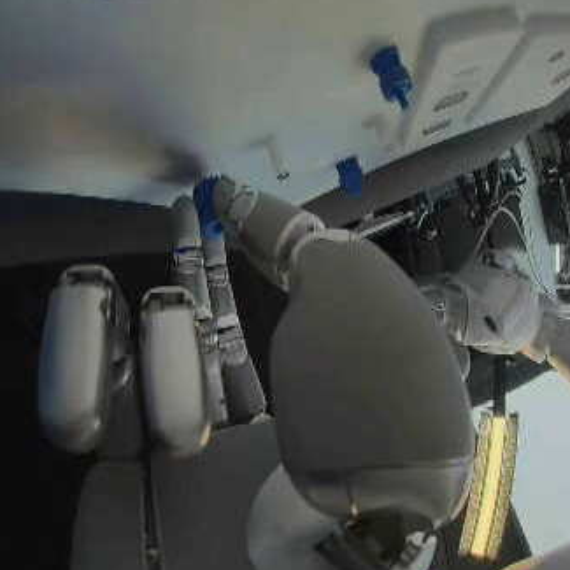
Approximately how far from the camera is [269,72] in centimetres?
7.6

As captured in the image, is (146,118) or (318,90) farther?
(318,90)

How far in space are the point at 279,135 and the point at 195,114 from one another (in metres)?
0.053

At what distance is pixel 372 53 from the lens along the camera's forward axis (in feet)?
0.259

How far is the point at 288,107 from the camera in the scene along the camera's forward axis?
10.1 centimetres

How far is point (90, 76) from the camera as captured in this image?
0.043m

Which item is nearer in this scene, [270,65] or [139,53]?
[139,53]

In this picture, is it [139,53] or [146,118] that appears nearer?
[139,53]

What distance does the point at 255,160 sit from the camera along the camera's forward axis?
13.7 centimetres

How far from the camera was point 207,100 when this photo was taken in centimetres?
7.7

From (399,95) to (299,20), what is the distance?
0.054 meters

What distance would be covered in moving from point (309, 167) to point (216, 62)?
0.125m

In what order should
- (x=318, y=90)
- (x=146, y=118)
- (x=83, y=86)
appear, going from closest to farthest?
(x=83, y=86) → (x=146, y=118) → (x=318, y=90)

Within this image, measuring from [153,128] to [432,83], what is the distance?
0.450 ft

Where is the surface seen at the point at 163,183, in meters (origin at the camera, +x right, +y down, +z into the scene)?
(-0.066, -0.045, 0.114)

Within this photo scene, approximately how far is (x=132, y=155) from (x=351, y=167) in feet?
0.526

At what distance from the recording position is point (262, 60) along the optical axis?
6.9 centimetres

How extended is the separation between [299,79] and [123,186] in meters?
0.093

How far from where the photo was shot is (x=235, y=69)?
2.71 inches

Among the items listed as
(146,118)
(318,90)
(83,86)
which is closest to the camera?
(83,86)

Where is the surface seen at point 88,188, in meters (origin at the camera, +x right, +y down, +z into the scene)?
(-0.091, -0.036, 0.083)

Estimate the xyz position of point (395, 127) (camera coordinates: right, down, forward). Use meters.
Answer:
(0.083, -0.093, 0.150)

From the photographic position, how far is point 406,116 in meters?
0.135
